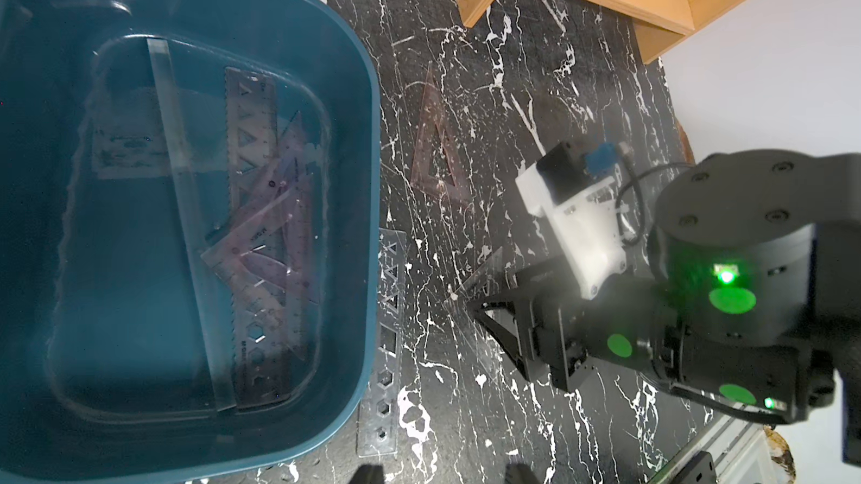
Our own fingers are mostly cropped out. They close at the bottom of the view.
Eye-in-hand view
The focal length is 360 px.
The gap from the gripper tips to the storage box at [300, 434] is around thirteen centimetres.
In the wrist camera image, the vertical offset of the reddish triangle ruler at [435, 146] from the gripper's pointing line is four centimetres up.
The TCP must translate sideways to align with the reddish triangle ruler at [435, 146], by one centimetre to the left.
In the gripper's forward direction, the gap from the tips to the reddish triangle ruler at [435, 146] measures twenty-eight centimetres.
